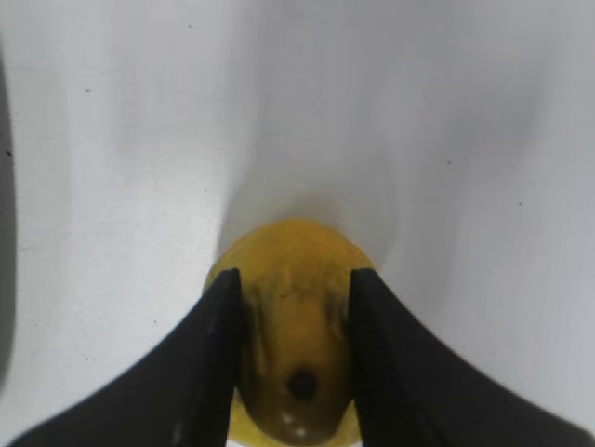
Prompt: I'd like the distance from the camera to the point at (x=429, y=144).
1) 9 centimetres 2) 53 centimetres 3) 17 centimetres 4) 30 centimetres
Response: 3

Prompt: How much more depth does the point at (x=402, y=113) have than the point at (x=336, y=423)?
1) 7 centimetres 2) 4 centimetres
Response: 1

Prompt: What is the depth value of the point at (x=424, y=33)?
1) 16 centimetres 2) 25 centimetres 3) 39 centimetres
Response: 1

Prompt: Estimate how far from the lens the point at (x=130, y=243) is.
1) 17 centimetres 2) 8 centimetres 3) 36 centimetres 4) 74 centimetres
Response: 1

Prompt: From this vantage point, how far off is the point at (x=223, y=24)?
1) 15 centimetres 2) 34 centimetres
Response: 1

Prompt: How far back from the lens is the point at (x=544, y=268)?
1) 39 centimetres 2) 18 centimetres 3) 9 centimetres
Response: 2

